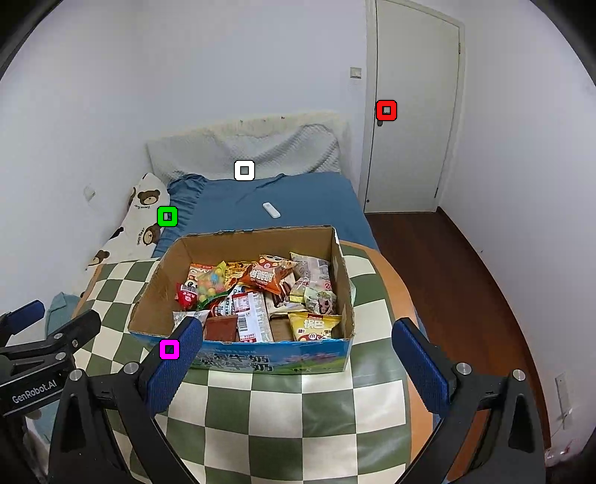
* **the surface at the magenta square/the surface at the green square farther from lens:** surface at the green square
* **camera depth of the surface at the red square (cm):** 134.8
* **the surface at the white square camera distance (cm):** 153.9
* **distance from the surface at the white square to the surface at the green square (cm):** 61.9
